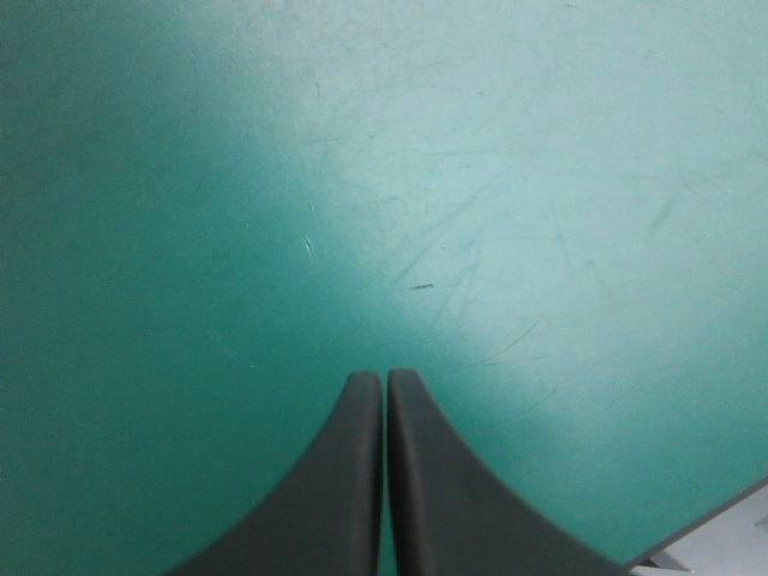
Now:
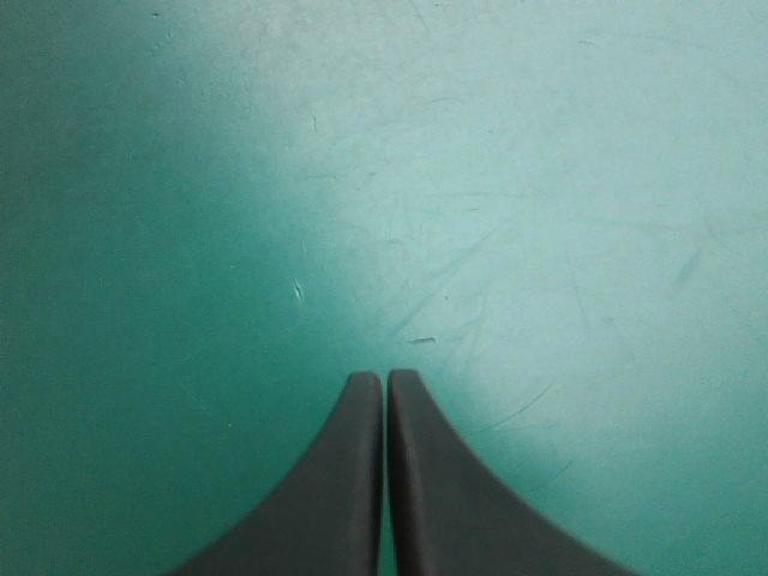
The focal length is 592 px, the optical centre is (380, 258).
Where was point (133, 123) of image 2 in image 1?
[150, 94]
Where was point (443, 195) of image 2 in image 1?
[438, 153]
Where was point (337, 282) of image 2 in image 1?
[344, 237]
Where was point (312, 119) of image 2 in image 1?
[315, 86]
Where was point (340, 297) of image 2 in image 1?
[346, 250]
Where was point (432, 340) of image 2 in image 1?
[431, 286]
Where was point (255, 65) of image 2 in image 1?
[260, 36]
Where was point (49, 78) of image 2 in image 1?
[69, 54]
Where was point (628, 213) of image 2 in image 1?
[607, 165]
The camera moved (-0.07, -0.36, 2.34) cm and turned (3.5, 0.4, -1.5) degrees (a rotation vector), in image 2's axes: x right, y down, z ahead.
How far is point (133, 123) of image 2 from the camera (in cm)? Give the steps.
Match in image 1: (150, 94)
Lens distortion: small
Corrected for the turn = (150, 94) rotated by (-3.5, -0.4, 1.5) degrees = (153, 126)
Shift in x = 153 − 133 = 20 px
Pixels from centre = 153 − 380 = -227 px
Depth = (focal length × move right − pixels from centre × move ahead) / shift = (592 × (-0.07) − (-227) × 2.34) / 20 = (-41.44 − (-531.18)) / 20 = 489.74 / 20 = 24.5 cm
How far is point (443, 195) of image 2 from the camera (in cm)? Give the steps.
Match in image 1: (438, 153)
Lens distortion: small
Corrected for the turn = (438, 153) rotated by (-3.5, -0.4, 1.5) degrees = (436, 191)
Shift in x = 436 − 443 = -7 px, too small to triangulate
Depth by eye ≈ 23.6 cm
